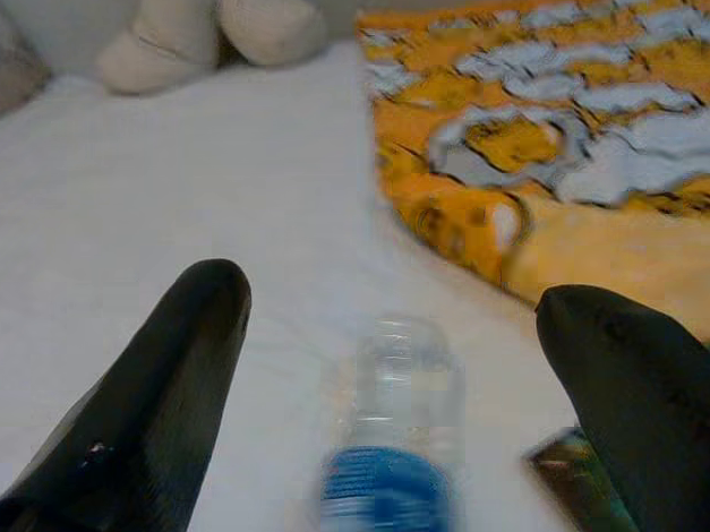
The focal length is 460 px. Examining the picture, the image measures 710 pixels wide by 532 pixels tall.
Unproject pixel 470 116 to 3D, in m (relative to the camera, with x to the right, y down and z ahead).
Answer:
(0.145, -0.189, 0.578)

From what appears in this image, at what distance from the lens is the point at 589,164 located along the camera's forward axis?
44.7cm

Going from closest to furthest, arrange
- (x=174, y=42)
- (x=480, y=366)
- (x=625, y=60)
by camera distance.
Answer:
(x=480, y=366) → (x=625, y=60) → (x=174, y=42)

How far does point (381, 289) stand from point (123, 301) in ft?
0.754

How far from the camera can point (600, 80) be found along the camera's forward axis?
2.004 feet

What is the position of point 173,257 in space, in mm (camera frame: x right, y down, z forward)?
(-178, -8, 453)

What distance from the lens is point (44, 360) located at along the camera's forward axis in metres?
0.366

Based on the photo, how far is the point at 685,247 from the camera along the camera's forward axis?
0.956 feet

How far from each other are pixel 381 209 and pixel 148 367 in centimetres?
40.7

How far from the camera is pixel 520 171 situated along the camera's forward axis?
45.2 cm

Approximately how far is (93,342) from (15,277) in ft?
0.541

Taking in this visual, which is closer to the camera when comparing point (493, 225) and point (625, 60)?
point (493, 225)

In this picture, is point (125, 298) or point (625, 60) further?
point (625, 60)

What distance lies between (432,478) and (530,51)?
74.7 cm

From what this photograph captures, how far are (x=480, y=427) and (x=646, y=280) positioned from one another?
13.5 cm

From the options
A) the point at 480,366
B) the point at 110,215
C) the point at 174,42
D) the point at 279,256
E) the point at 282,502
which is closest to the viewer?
the point at 282,502

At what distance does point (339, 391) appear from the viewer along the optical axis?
0.303m

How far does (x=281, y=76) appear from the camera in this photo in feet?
2.857

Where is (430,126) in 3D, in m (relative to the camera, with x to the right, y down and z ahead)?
(0.094, -0.173, 0.570)

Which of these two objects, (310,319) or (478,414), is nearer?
(478,414)

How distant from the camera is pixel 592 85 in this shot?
604mm

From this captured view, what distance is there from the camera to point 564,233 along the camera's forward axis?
1.059 feet

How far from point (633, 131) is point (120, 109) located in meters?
0.834
